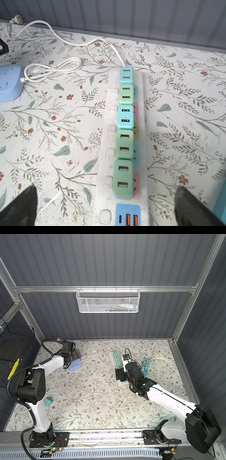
which is deeper the green charger plug at (123, 178) or the spot at (76, 117)
Return JSON.

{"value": "spot at (76, 117)"}

What's the distance to the white power strip at (109, 139) from the camera position? Answer in mm. Return JSON.

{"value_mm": 270}

I wonder if the spot at (146, 221) is further away from the camera than the spot at (30, 125). Return JSON.

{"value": false}

nearer the camera? the spot at (39, 55) or the spot at (199, 2)
Return JSON.

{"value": "spot at (199, 2)"}

Q: distance between the green charger plug at (123, 178) and the spot at (30, 125)? Answer in mm. Return JSON.

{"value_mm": 240}

The spot at (33, 114) — depth? Answer in mm. Return JSON.

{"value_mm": 342}

Say the depth of the spot at (171, 23). Answer in mm. Return JSON.

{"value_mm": 434}

